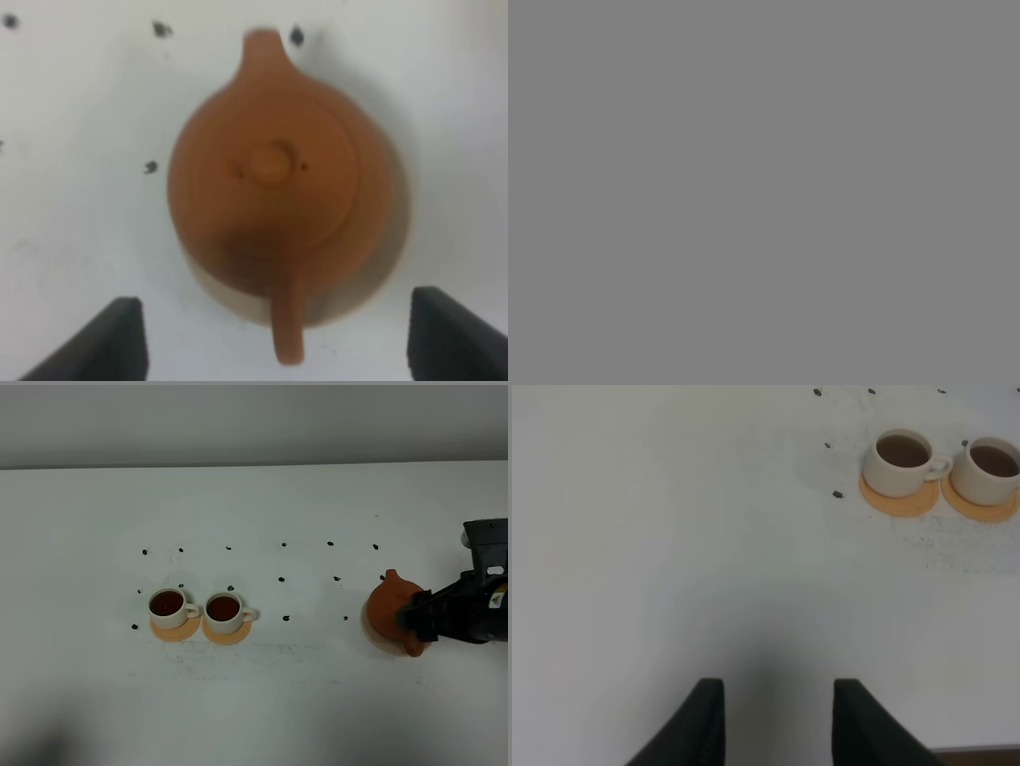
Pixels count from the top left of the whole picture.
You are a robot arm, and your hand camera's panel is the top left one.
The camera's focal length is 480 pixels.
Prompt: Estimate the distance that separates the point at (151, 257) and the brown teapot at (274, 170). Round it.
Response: Approximately 10 centimeters.

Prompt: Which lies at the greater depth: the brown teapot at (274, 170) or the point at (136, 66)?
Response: The point at (136, 66).

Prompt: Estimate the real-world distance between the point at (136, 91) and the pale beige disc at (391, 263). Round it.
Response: Approximately 15 centimeters.

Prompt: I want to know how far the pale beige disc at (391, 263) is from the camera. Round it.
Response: Approximately 22 centimeters.

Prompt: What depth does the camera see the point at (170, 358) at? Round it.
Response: Approximately 23 centimeters.

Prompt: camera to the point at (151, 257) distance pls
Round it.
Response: Approximately 24 centimeters.

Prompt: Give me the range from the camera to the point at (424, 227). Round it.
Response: Approximately 22 centimeters.

